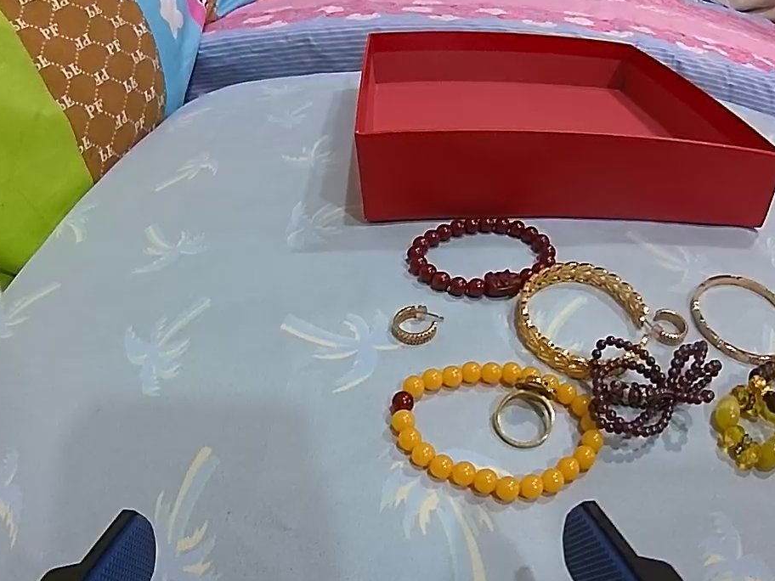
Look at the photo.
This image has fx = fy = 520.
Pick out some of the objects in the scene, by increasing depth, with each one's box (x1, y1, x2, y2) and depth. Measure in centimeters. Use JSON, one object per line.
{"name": "gold ring", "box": [491, 379, 555, 449], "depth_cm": 17.6}
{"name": "gold ring", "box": [516, 262, 648, 379], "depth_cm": 18.1}
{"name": "dark red bead bracelet", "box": [407, 218, 556, 298], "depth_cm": 21.0}

